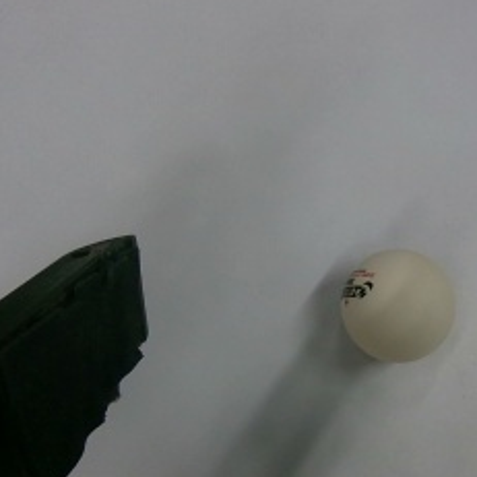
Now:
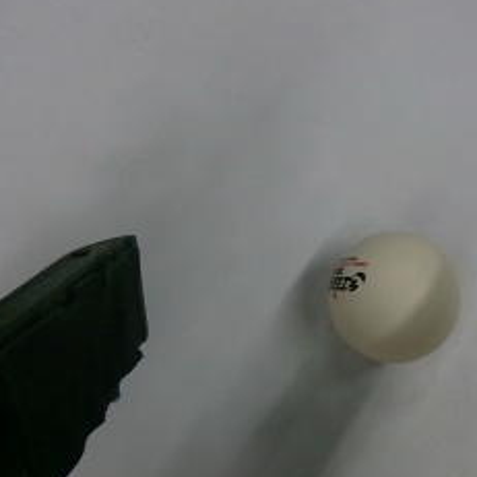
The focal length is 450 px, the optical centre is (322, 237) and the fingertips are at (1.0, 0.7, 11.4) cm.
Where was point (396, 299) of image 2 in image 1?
[400, 304]
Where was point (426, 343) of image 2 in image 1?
[427, 344]
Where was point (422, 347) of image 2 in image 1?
[423, 348]
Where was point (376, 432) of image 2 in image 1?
[381, 425]
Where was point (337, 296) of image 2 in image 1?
[348, 302]
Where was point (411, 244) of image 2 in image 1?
[413, 259]
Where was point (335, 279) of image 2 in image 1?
[346, 289]
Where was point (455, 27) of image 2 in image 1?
[452, 67]
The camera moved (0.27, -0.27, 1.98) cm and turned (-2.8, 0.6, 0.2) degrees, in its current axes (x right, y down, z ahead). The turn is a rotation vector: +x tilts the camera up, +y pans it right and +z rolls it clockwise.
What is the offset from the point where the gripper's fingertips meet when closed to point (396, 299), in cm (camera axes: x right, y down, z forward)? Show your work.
In image 1: (400, 304)
Lens distortion: small
Without the rotation = (400, 304) rotated by (2.8, -0.6, -0.2) degrees = (395, 281)
Disparity in y = 281 - 299 = -18 px
Pixels from centre = 281 - 237 = 44 px
Depth = (focal length * move down - pixels from centre * move ahead) / disparity = (450 * (-0.27) - 44 * 1.98) / (-18) = (-121.5 - 87.12) / (-18) = -208.62 / (-18) = 11.6 cm
Right of the camera = (x - centre x) * depth / focal length = (396 - 322) * 11.6 / 450 = 1.9 cm
Down from the camera = (y - centre y) * depth / focal length = (299 - 237) * 11.6 / 450 = 1.6 cm
From the fingertips = (right, down, depth) - fingertips = (1.9, 1.6, 11.6) - (1.0, 0.7, 11.4) = (0.9, 0.9, 0.2) cm
If I closed now, would that point be between the fingertips? yes
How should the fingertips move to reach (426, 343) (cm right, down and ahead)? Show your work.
In image 1: (427, 344)
Lens distortion: small
Without the rotation = (427, 344) rotated by (2.8, -0.6, -0.2) degrees = (421, 320)
Disparity in y = 320 - 343 = -23 px
Pixels from centre = 320 - 237 = 83 px
Depth = (focal length * move down - pixels from centre * move ahead) / disparity = (450 * (-0.27) - 83 * 1.98) / (-23) = (-121.5 - 164.34) / (-23) = -285.84 / (-23) = 12.4 cm
Right of the camera = (x - centre x) * depth / focal length = (426 - 322) * 12.4 / 450 = 2.9 cm
Down from the camera = (y - centre y) * depth / focal length = (343 - 237) * 12.4 / 450 = 2.9 cm
From the fingertips = (right, down, depth) - fingertips = (2.9, 2.9, 12.4) - (1.0, 0.7, 11.4) = (1.9, 2.2, 1.0) cm
If I closed now, would that point be between the fingertips? no
